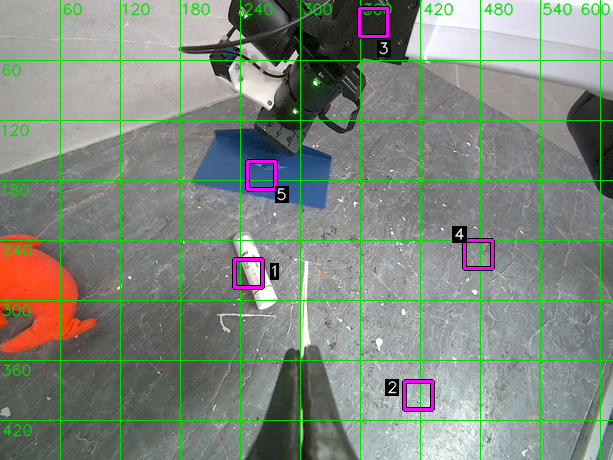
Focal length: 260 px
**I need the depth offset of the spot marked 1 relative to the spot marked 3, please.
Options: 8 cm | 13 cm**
13 cm

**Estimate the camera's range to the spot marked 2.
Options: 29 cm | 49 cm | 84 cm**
29 cm

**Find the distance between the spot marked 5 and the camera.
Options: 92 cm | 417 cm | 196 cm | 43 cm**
43 cm

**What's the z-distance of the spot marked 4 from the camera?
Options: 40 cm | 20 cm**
40 cm

